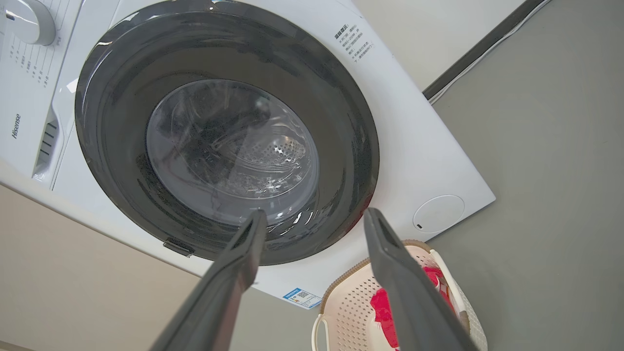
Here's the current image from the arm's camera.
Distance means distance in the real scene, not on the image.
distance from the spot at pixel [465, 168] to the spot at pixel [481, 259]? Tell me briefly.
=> Roughly 19.7 centimetres in a straight line.
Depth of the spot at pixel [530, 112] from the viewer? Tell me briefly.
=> That's 58.5 centimetres.
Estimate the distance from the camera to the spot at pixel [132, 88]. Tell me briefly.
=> That's 35.2 centimetres.
